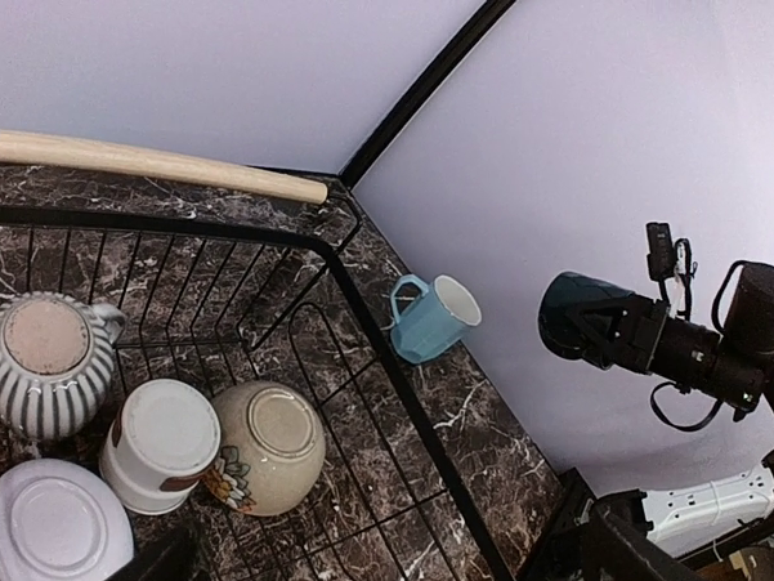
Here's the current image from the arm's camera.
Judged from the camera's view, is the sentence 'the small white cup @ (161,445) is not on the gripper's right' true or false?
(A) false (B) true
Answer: B
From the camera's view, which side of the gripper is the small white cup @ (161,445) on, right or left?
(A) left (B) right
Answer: A
